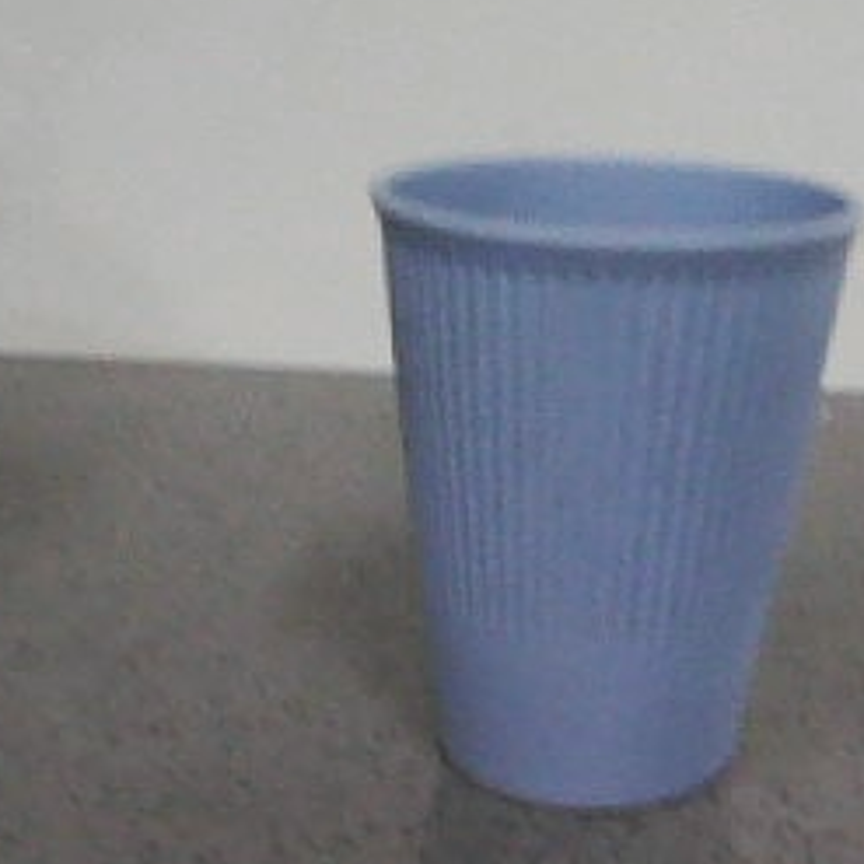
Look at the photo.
Quick one: is the pale blue ribbed cup under 34 mm wide?

no

how long is the thing, the pale blue ribbed cup

about 121 mm

